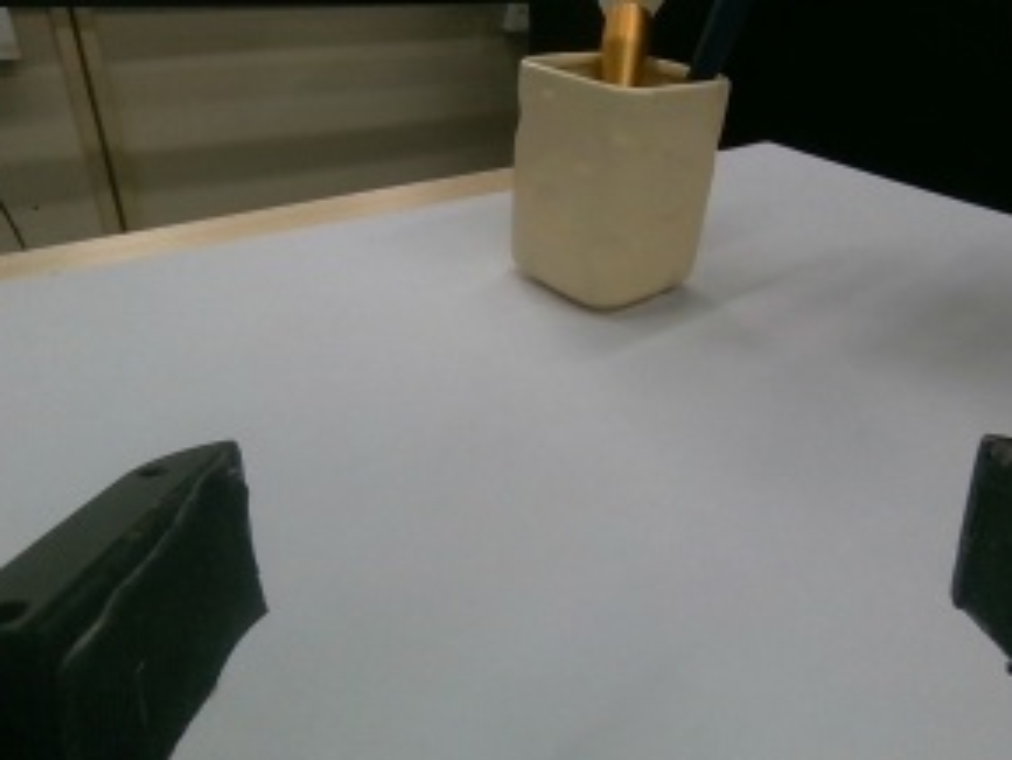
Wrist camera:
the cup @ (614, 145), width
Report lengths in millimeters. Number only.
95
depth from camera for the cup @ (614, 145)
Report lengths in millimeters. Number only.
334
